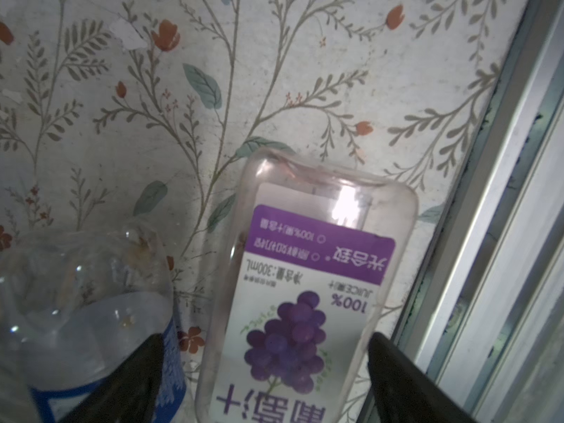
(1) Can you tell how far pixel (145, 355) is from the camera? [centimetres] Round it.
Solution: 8
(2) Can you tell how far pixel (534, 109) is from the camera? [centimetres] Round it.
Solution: 12
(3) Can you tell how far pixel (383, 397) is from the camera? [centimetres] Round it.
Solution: 9
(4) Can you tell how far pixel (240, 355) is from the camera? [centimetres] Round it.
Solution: 10
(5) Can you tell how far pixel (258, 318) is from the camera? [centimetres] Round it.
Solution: 9
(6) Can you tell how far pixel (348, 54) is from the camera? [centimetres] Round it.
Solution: 11
